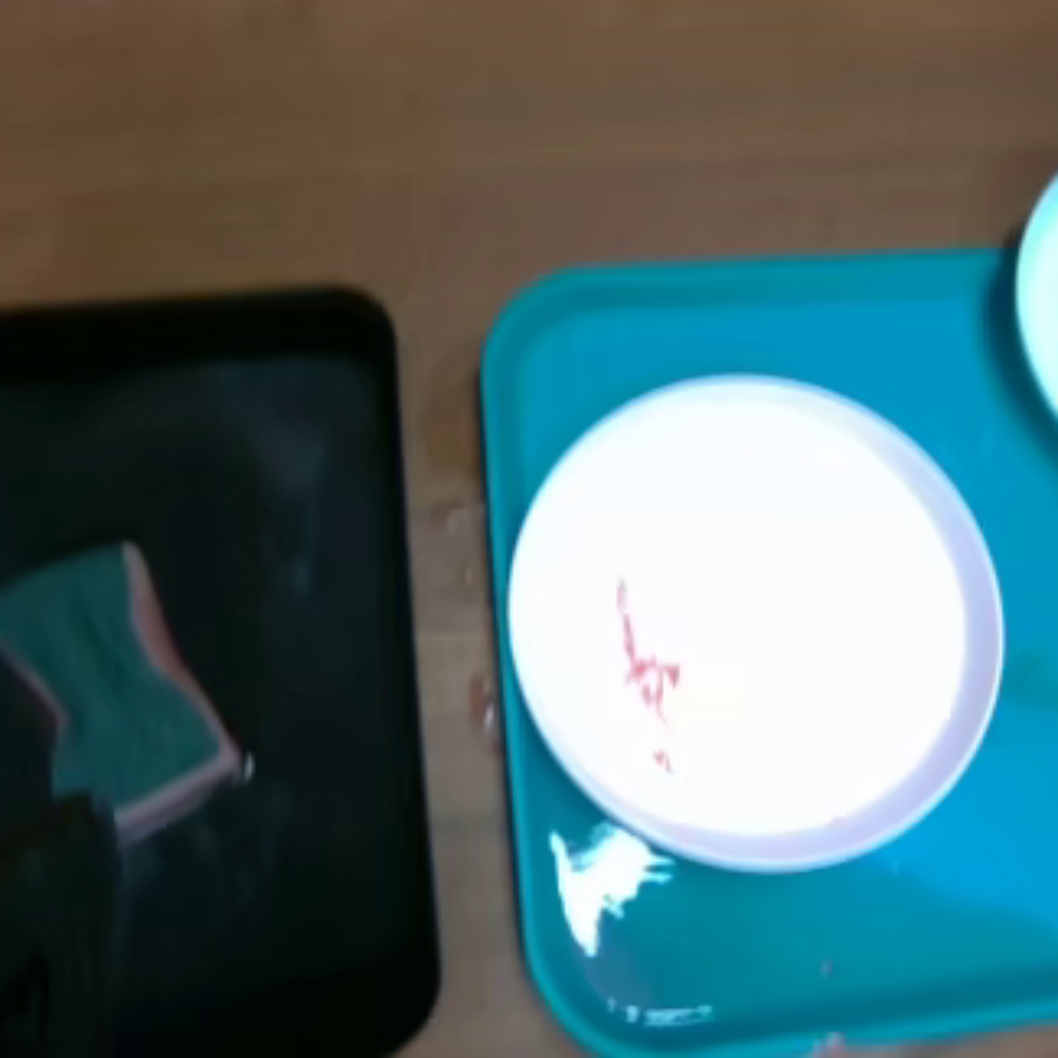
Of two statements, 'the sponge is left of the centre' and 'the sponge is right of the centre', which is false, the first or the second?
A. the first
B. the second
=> B
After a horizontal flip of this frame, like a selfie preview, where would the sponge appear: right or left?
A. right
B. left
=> A
